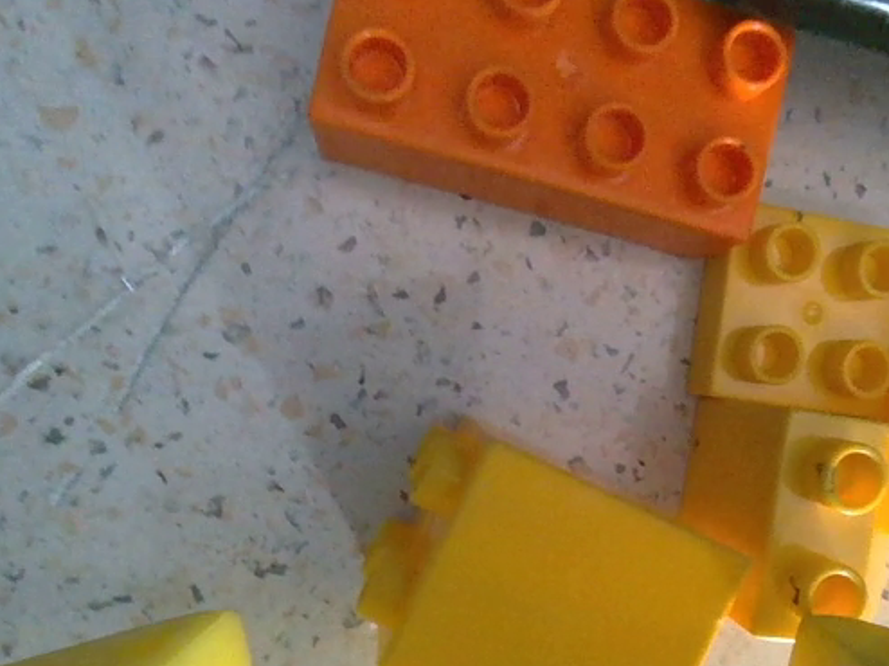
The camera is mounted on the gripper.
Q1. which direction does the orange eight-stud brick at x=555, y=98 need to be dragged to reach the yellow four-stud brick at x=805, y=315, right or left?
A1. Right

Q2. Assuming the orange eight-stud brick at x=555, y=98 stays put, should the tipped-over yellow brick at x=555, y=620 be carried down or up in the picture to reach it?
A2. Up

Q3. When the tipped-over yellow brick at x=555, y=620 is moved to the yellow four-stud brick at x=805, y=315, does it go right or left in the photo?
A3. Right

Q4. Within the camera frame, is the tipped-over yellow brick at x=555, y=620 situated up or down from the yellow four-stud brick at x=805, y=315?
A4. Down

